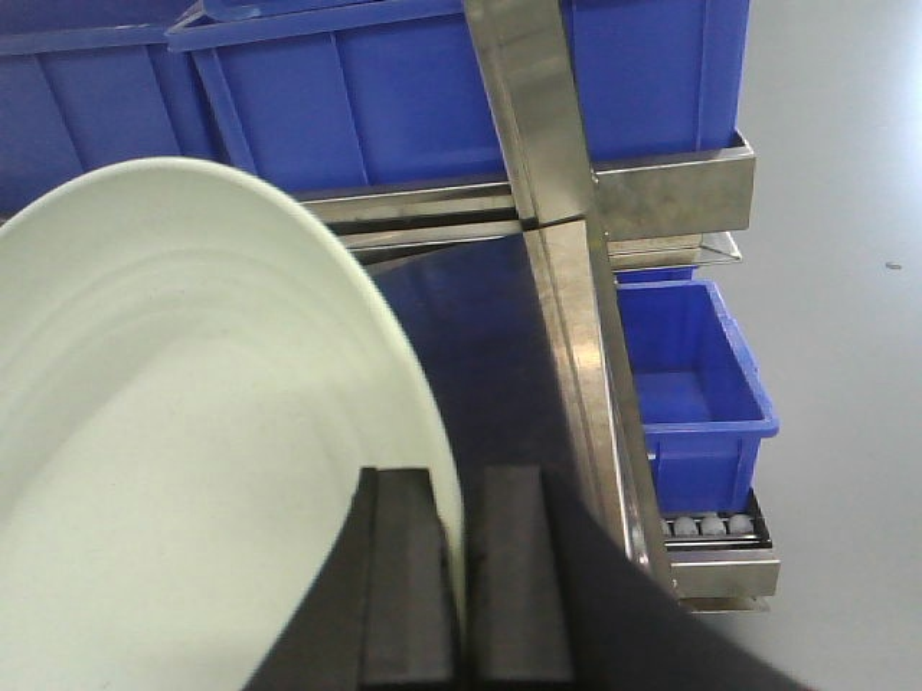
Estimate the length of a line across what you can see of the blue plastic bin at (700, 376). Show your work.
True size ≈ 37.1 cm
Opposite edges: (681, 281), (728, 510)
Apparent size = √((728 - 681)² + (510 - 281)²) = 234 px
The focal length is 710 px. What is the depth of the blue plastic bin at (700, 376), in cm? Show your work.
Depth = focal length × true size / apparent size = 710 × 37.1 / 234 = 112.6 cm
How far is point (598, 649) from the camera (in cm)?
7.2
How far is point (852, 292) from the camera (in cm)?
153.0
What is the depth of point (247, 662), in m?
0.16
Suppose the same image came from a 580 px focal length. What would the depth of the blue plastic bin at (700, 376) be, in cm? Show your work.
Depth = focal length × true size / apparent size = 580 × 37.1 / 234 = 92.0 cm
